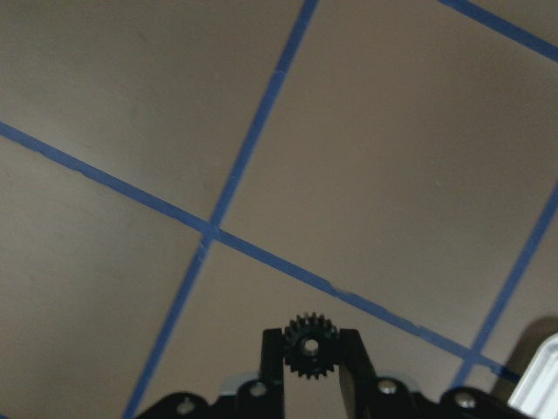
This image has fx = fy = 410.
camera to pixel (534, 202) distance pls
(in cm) Close to 32.3 cm.
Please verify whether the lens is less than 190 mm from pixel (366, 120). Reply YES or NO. NO.
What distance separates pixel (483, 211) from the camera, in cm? Roughly 32.5 cm.
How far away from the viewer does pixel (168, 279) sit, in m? Around 0.341 m.
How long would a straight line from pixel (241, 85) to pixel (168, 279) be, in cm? Looks like 17.0 cm.
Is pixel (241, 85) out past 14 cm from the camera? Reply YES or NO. YES.
